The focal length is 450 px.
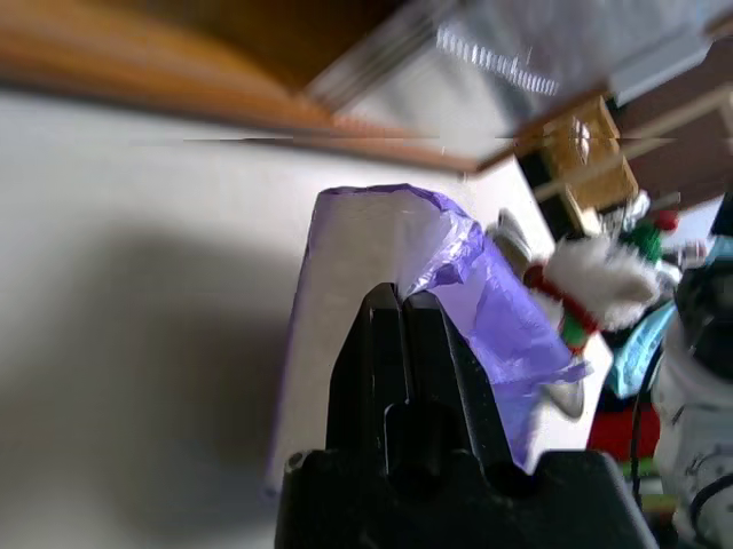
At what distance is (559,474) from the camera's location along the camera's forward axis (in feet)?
0.200

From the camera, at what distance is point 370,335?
8.2 centimetres

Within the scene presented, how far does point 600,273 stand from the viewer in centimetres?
27.7

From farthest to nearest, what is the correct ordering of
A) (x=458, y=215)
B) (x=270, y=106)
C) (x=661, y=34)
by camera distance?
(x=661, y=34) > (x=270, y=106) > (x=458, y=215)

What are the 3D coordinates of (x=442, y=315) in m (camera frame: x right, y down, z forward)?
(0.015, 0.008, 0.090)

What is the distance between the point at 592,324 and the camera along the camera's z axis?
28.0cm

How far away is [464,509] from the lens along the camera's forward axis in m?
0.056

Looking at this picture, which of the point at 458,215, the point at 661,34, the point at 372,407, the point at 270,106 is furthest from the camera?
the point at 661,34

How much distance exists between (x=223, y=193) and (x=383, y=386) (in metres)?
0.165

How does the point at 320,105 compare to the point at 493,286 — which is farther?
the point at 320,105

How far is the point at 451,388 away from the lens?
0.072 m

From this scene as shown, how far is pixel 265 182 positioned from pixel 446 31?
0.112 meters

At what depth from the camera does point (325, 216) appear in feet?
0.445

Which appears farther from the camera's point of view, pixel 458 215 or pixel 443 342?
pixel 458 215

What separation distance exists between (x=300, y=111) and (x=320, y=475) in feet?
0.640

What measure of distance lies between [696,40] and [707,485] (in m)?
0.302

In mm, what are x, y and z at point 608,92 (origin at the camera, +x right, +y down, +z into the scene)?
(187, -143, 345)

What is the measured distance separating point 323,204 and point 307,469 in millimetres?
93

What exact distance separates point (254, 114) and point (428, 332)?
6.32 inches

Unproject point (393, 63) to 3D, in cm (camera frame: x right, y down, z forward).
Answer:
(1.3, -10.3, 21.7)

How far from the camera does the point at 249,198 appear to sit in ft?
0.726

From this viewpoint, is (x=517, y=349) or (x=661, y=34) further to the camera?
(x=661, y=34)

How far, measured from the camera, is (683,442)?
0.290 m
